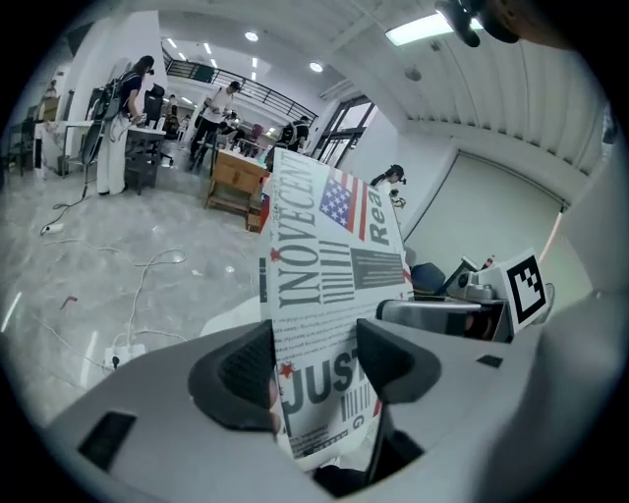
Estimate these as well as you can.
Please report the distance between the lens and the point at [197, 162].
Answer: About 79.8 inches.
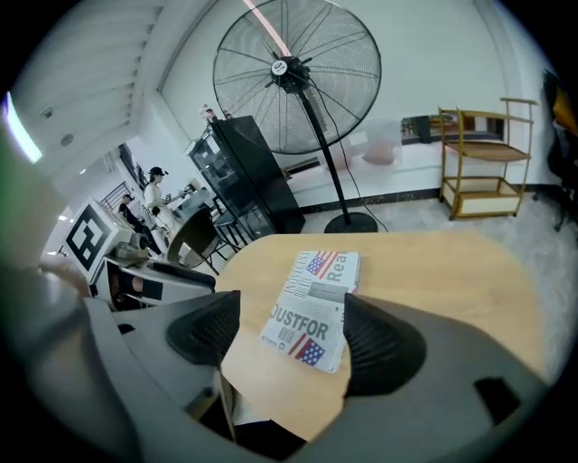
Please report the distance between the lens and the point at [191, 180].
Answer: About 71.5 inches.
